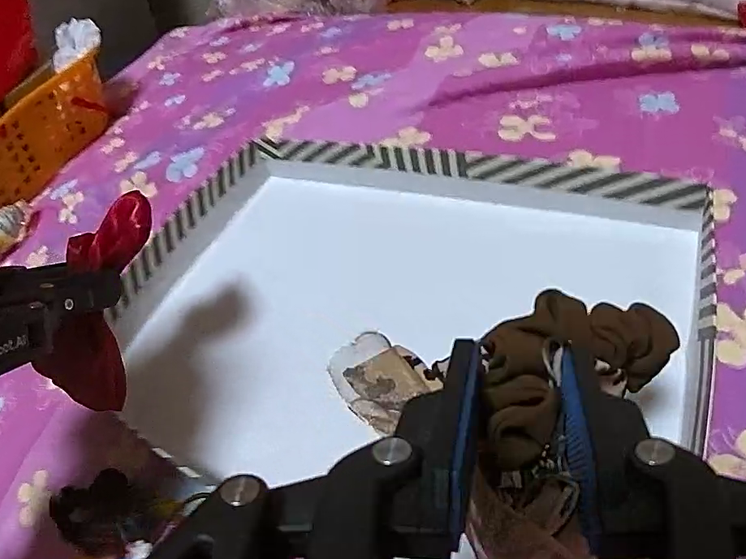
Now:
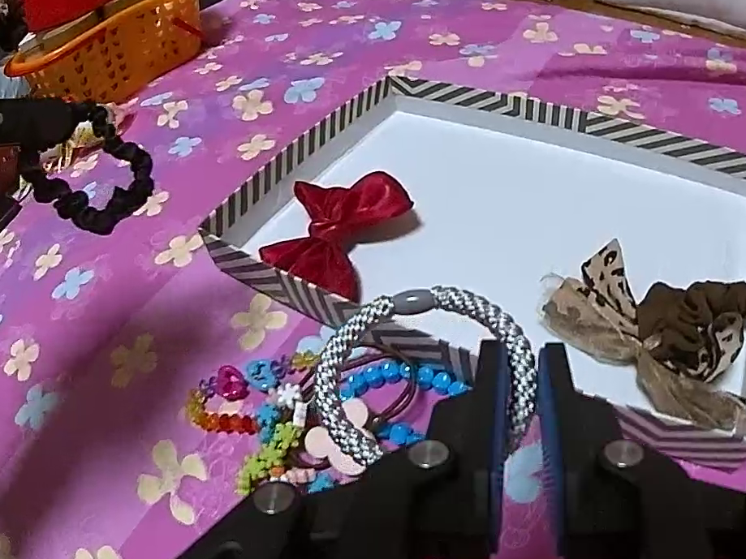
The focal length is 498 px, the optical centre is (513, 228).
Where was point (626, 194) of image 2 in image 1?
[521, 253]
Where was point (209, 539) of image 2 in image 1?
on the gripper
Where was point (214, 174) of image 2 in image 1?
hidden
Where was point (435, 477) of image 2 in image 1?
on the gripper
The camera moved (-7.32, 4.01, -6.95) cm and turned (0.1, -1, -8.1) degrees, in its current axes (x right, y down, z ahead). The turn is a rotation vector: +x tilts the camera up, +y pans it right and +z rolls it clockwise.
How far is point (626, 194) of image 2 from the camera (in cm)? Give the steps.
Match in image 1: (521, 253)
Lens distortion: small
Without the rotation = (521, 253) rotated by (-0.1, 1, 8.1) degrees = (526, 255)
Disparity in x = 526 - 626 = -100 px
Pixels from centre = 526 - 513 = 13 px
Depth = (focal length × move right - pixels from centre × move ahead) / disparity = (498 × (-7.32) - 13 × (-6.95)) / (-100) = (-3645.36 - (-90.35)) / (-100) = -3555.01 / (-100) = 35.6 cm
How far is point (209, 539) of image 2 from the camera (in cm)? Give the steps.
Match in image 1: it moves with the camera, so can't triangulate
Estimated depth ≈ 5.0 cm
